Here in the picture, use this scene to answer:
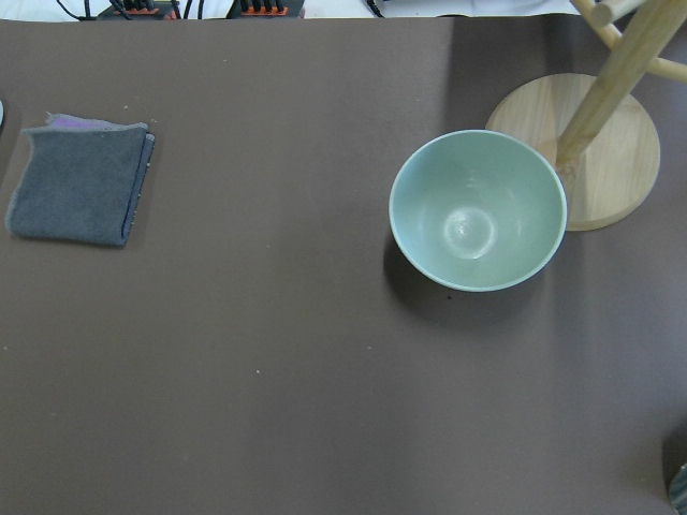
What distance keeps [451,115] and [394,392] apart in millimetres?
262

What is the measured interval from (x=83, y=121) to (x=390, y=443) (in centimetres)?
43.4

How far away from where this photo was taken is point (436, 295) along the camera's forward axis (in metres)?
0.43

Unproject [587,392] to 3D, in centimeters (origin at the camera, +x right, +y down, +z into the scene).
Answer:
(19.4, 10.9, 39.6)

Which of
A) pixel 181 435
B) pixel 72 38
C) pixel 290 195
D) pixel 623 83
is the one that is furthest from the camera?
pixel 72 38

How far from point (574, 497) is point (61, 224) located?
0.51 m

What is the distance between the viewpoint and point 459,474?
1.279ft

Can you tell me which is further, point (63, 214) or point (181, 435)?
point (63, 214)

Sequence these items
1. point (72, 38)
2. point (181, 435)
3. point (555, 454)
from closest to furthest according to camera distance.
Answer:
point (555, 454)
point (181, 435)
point (72, 38)

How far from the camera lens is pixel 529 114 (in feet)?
1.49

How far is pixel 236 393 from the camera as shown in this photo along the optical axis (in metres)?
0.42

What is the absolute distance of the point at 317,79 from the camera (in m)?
0.50

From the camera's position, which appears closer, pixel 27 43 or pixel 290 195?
pixel 290 195

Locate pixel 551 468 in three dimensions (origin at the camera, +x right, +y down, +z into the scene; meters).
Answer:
(0.160, 0.165, 0.384)

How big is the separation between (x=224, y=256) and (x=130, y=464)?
193 mm

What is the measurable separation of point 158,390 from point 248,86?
30.7 centimetres

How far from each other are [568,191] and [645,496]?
0.25m

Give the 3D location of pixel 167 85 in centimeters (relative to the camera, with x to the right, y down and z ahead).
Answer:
(-18.5, -17.9, 51.9)

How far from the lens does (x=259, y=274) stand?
453 mm

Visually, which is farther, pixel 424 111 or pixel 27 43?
pixel 27 43

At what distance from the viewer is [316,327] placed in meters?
0.43

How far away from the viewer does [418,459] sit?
0.40 meters

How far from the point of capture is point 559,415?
15.49 inches
